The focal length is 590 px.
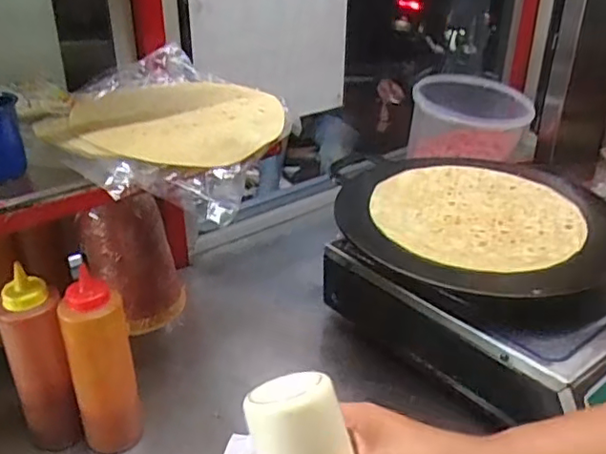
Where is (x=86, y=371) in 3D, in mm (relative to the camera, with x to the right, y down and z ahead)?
(-207, 138, 552)

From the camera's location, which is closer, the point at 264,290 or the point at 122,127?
the point at 122,127

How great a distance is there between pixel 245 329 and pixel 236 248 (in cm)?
20.0

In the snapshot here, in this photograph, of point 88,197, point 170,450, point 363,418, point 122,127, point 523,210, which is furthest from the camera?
point 523,210

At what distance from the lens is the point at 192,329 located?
81.1 centimetres

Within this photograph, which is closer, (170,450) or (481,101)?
(170,450)

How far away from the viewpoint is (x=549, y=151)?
1.261 metres

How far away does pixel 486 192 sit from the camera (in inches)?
31.90

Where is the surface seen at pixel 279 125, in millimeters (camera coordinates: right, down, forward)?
(-26, -108, 622)

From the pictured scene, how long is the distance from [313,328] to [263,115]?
13.27 inches

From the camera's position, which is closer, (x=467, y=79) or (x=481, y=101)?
(x=481, y=101)

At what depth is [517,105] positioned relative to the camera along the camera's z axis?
1082 millimetres

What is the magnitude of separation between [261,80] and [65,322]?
627 millimetres

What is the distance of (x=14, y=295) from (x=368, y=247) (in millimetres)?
364

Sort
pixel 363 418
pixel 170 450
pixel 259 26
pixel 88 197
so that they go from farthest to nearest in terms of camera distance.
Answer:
1. pixel 259 26
2. pixel 170 450
3. pixel 88 197
4. pixel 363 418

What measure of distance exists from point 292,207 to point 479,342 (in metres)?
0.523

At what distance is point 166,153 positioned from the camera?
52.9cm

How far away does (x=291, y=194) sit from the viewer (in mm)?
1111

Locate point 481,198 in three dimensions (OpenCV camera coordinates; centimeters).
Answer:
(23.7, -3.8, 79.4)

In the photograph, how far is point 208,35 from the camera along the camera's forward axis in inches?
36.10

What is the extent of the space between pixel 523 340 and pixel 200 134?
0.374 metres

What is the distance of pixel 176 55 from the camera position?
730 millimetres

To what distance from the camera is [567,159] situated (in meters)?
1.278
